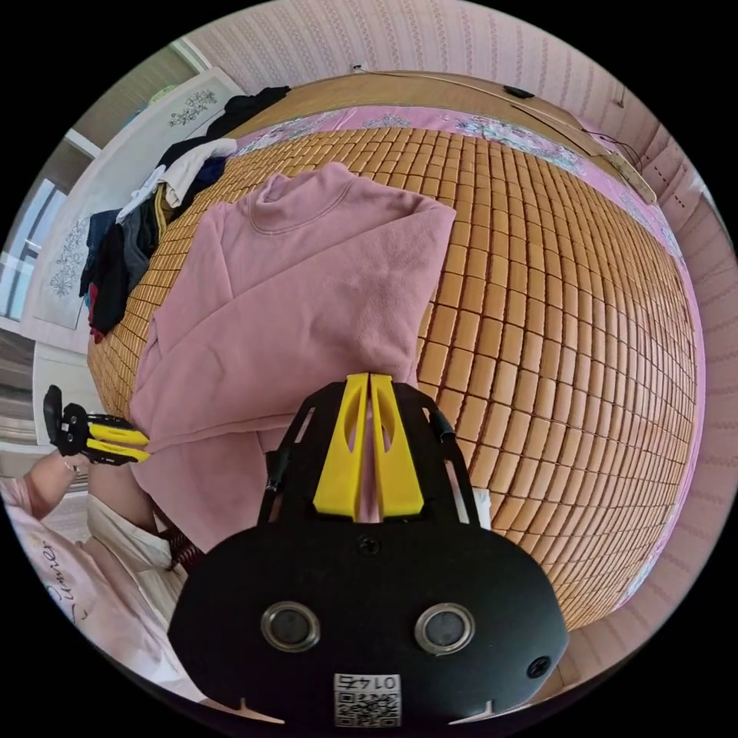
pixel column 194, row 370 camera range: 214 millimeters
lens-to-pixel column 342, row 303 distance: 187 millimeters
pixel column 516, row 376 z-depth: 169 millimeters
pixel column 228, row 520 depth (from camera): 190 millimeters
